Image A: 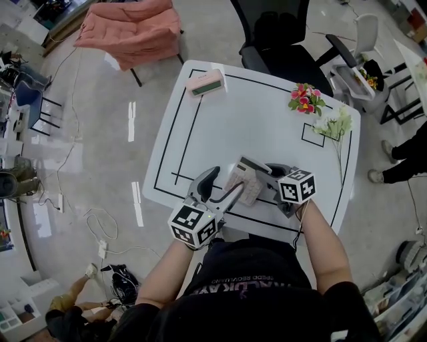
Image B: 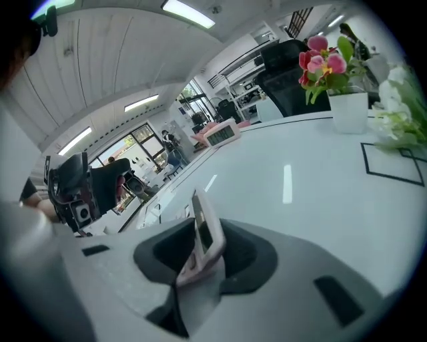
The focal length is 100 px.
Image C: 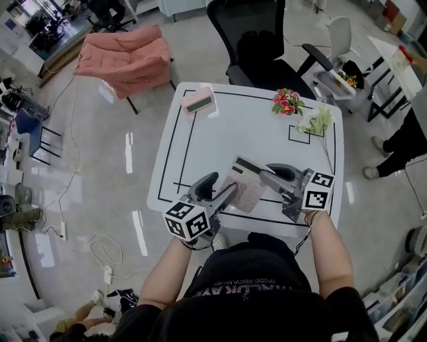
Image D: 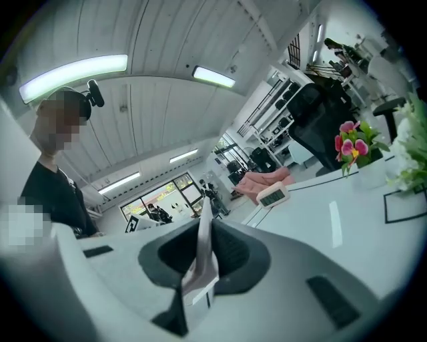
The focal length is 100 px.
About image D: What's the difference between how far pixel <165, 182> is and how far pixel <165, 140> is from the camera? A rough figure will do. Approx. 1.6 m
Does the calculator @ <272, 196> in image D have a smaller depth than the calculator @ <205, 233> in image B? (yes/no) No
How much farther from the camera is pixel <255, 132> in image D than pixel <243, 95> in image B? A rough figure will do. 0.5 m
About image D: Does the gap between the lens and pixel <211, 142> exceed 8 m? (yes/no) No
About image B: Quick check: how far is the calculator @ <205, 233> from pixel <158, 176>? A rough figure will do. Approx. 4.1 m
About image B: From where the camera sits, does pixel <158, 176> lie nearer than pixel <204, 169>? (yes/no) No
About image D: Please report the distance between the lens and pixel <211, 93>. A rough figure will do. Approx. 2.2 m
